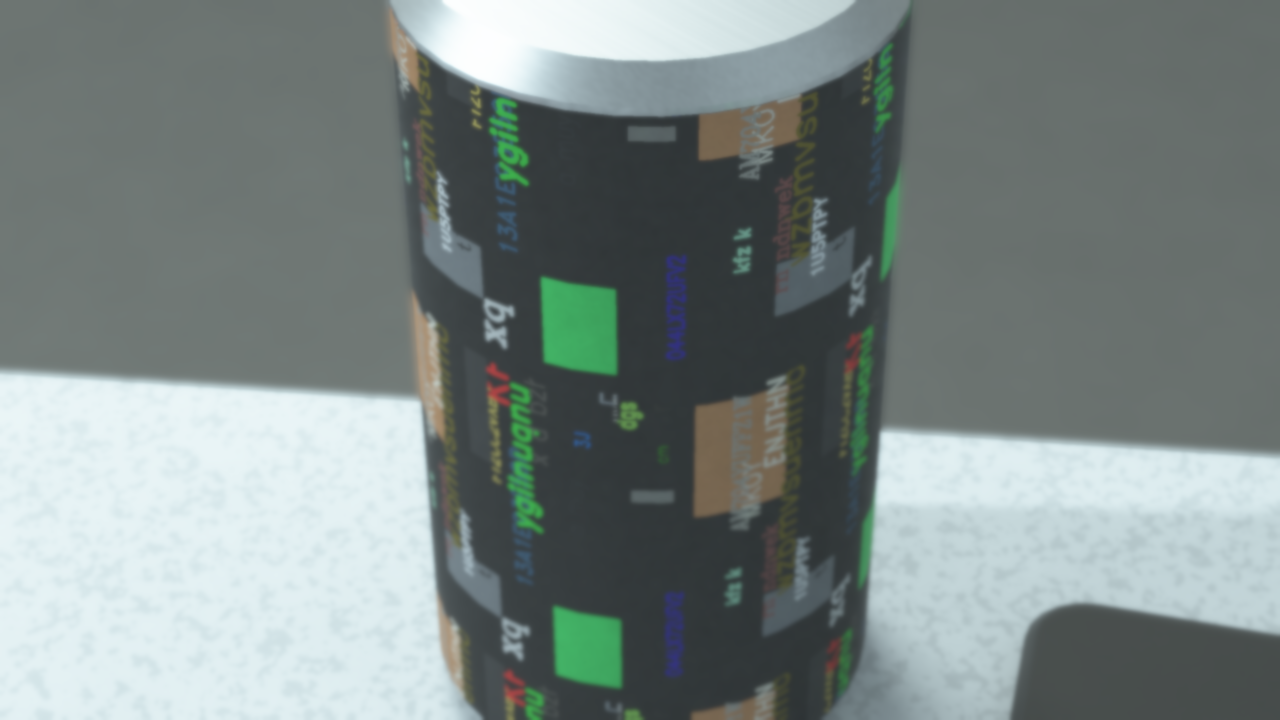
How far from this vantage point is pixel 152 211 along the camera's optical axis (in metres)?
1.54

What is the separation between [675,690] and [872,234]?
2.86 inches

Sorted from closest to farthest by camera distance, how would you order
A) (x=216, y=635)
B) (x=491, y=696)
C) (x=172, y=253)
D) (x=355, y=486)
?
(x=491, y=696), (x=216, y=635), (x=355, y=486), (x=172, y=253)

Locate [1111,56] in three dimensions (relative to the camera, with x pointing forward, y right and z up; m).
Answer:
(1.689, 0.338, 0.218)

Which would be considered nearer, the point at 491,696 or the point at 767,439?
the point at 767,439

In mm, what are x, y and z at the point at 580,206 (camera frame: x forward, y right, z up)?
(279, -7, 18)

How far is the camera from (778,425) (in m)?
0.30

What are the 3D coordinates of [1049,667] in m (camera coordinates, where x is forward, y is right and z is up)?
(0.352, 0.061, -0.046)

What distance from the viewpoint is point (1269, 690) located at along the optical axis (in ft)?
1.14

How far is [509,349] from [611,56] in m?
0.04

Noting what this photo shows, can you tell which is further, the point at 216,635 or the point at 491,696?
the point at 216,635

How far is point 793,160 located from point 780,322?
0.02 m

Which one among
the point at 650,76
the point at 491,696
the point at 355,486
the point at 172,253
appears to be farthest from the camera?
the point at 172,253

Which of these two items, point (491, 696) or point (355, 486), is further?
point (355, 486)

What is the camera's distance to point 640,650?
323 mm

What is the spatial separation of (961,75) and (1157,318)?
299 mm

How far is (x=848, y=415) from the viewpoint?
0.31 meters

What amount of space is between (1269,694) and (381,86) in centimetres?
136.5

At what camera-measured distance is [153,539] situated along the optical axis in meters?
0.39

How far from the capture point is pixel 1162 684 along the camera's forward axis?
34.9 cm

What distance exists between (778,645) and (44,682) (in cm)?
11.6

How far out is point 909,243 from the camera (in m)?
1.51

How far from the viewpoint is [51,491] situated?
15.62 inches
